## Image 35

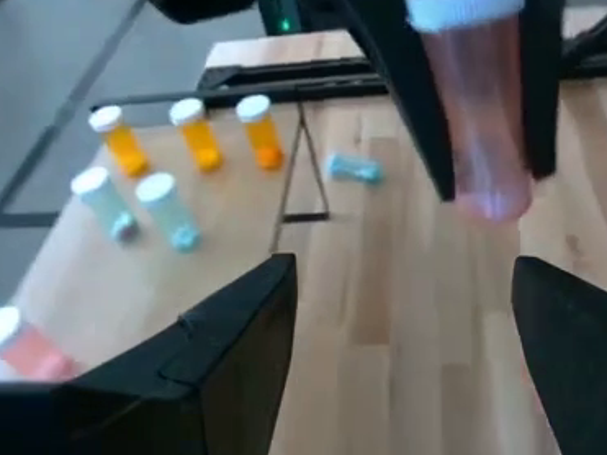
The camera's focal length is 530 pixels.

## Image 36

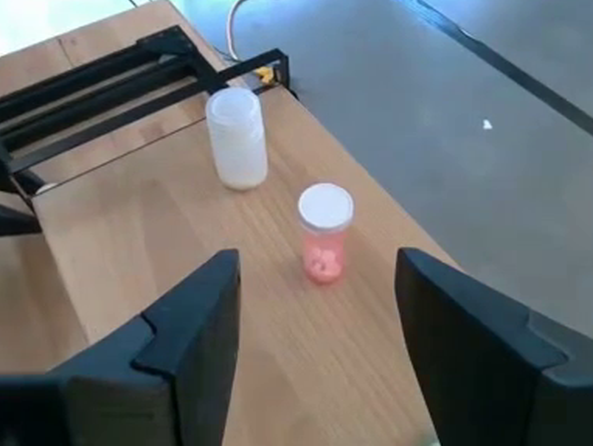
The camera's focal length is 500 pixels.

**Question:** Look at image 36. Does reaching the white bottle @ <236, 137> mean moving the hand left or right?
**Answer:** Left

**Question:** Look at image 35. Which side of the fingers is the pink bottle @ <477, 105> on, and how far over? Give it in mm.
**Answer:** Right 13 millimeters

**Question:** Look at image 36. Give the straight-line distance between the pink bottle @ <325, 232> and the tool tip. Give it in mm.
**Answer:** 132 millimeters

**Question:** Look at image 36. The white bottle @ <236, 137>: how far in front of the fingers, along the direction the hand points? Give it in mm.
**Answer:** 188 millimeters

